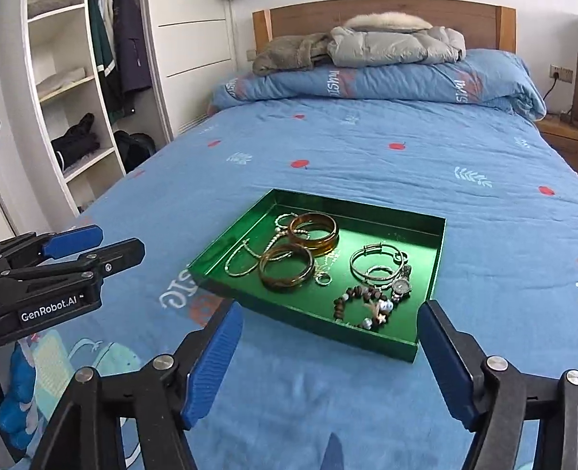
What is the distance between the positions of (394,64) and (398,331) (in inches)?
45.45

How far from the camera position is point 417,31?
1031 millimetres

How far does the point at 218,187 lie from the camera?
0.639 m

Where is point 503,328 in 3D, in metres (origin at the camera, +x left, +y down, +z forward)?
(-0.239, 0.110, 0.259)

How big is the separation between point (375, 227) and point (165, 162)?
28.17 inches

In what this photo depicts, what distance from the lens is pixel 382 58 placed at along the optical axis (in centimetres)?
101.8

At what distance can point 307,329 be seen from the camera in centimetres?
31.4

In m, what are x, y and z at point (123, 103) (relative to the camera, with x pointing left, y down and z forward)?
(0.891, -0.658, 1.258)

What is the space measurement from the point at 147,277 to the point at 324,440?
0.356 metres

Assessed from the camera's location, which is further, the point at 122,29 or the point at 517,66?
the point at 122,29

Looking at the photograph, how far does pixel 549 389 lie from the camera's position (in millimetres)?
53

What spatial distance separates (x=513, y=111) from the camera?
90.0cm

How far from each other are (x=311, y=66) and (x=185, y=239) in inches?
41.52

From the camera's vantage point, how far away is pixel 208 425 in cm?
24.8

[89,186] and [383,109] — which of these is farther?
[89,186]

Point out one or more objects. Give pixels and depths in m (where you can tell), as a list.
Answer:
- watch (400, 283): 0.336 m
- bangles (286, 266)
- beaded bracelet (364, 305)

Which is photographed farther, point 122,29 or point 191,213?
point 122,29

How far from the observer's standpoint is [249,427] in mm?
240
